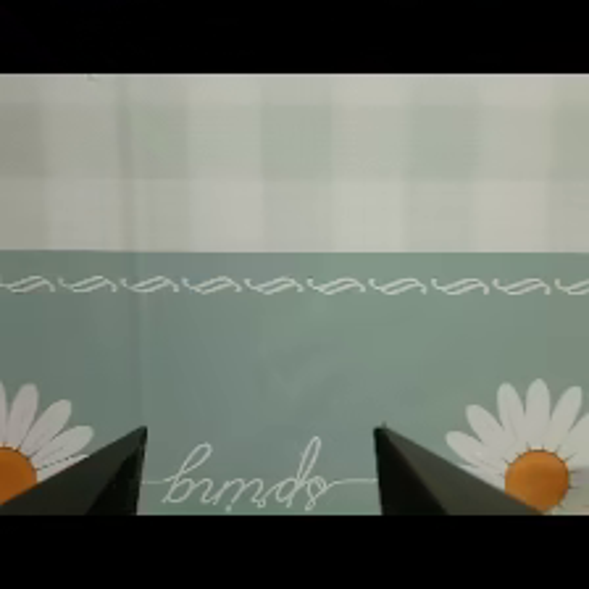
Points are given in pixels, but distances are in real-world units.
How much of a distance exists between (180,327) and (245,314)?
0.040 m

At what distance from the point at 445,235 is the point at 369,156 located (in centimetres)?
6.4

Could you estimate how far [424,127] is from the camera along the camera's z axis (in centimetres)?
34.4

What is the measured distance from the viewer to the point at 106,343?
35.6 centimetres

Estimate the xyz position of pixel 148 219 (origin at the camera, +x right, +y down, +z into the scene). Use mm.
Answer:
(-62, -62, 347)

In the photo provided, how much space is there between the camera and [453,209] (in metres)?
0.350

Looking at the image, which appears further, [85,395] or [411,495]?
[85,395]

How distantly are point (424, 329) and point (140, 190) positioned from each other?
0.607 feet

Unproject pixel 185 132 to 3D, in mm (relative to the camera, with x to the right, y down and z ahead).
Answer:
(-40, -110, 341)

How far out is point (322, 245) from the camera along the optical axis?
352mm

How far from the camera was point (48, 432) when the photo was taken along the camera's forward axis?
0.362m

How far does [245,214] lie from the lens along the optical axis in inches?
13.72

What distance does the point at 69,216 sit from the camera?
0.345m

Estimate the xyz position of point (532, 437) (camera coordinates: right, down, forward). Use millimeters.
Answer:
(167, 67, 366)

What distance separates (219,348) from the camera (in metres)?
0.358

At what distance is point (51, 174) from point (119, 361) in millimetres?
113

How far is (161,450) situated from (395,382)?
14.7 cm

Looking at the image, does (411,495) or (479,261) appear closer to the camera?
(411,495)

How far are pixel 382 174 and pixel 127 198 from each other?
0.147 m

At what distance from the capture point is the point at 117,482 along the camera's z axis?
0.164 metres

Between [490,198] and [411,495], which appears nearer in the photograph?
[411,495]
